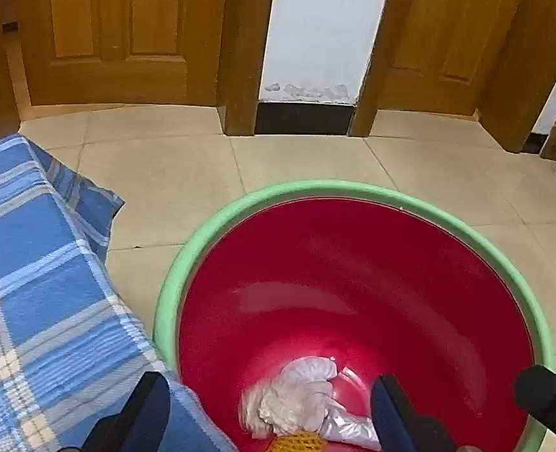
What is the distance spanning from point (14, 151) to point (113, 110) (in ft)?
4.090

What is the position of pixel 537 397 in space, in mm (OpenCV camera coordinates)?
(103, 63, 119)

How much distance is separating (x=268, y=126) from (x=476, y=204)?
0.785 metres

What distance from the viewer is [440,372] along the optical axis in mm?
316

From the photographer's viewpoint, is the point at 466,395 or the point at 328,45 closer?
the point at 466,395

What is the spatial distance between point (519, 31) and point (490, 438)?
1.954m

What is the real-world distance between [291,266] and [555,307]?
1100mm

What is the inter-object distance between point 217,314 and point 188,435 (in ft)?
0.491

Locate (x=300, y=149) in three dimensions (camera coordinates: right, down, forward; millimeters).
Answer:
(77, -263, 1332)

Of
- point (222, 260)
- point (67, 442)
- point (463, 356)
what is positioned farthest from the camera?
point (463, 356)

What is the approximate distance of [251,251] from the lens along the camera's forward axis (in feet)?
0.907

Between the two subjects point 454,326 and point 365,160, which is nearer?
point 454,326

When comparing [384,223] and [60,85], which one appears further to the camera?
[60,85]

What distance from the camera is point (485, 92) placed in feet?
5.774

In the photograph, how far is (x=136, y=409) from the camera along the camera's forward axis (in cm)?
8.8

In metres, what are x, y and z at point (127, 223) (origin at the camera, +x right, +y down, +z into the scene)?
(-0.392, -0.013, 0.981)

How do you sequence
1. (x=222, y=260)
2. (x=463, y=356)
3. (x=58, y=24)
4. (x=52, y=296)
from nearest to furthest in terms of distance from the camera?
(x=52, y=296) < (x=222, y=260) < (x=463, y=356) < (x=58, y=24)

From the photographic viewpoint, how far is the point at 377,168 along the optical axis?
1.326 m

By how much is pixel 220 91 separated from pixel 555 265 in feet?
4.399

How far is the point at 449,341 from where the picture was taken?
30.5cm

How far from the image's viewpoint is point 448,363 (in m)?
0.306

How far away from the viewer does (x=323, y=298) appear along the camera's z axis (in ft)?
1.223

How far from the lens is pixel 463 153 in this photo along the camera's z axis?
1.548 metres
